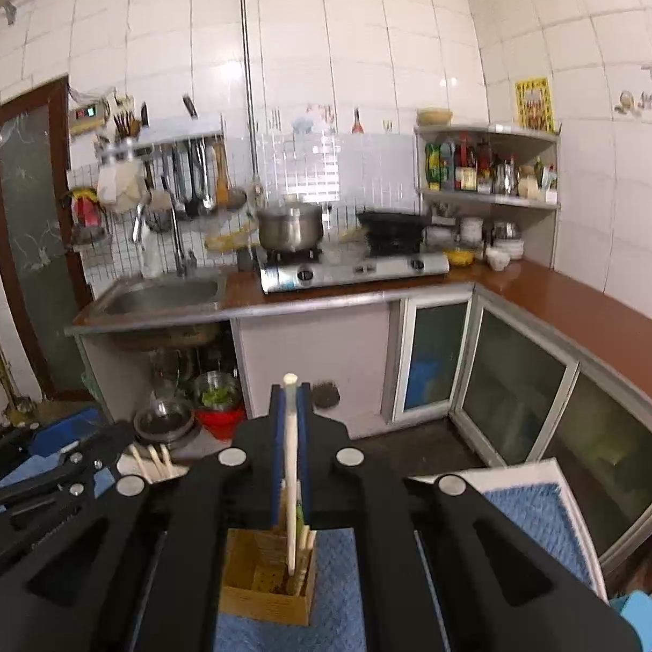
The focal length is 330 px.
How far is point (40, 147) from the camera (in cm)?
121.5
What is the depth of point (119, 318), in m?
1.039
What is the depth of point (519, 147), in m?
1.205
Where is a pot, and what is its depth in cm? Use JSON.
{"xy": [285, 226], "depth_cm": 115.2}
